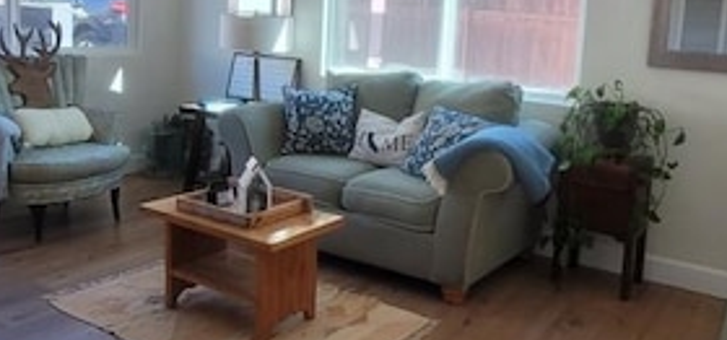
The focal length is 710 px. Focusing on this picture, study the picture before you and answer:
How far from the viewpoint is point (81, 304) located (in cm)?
294

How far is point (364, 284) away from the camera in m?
3.23

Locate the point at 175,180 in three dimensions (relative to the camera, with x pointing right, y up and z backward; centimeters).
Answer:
(-123, -5, -487)

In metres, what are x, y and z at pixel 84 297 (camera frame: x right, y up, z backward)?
(-1.11, -0.50, -3.01)

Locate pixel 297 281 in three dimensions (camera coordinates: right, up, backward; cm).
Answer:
(-23, -41, -273)

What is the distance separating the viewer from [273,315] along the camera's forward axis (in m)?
2.64

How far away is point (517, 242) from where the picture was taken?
331cm

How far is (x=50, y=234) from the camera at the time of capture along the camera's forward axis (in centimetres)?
374

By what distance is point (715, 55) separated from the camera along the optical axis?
2.96 m

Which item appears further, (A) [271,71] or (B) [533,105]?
(A) [271,71]

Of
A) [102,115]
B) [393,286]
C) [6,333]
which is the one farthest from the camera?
[102,115]

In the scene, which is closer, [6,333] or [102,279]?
[6,333]

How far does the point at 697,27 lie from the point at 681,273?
1.14 meters

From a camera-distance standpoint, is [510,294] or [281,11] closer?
[510,294]

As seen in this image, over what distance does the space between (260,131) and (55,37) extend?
1.56 metres

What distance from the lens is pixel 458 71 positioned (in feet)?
12.6

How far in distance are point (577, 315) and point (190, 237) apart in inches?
63.8

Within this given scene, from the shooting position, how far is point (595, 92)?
10.8 ft

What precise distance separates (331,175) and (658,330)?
5.09 feet

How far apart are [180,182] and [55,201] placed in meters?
1.28

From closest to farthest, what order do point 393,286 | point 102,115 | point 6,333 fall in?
point 6,333
point 393,286
point 102,115

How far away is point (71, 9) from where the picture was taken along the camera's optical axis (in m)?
4.47

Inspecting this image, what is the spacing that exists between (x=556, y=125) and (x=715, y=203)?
0.80 metres
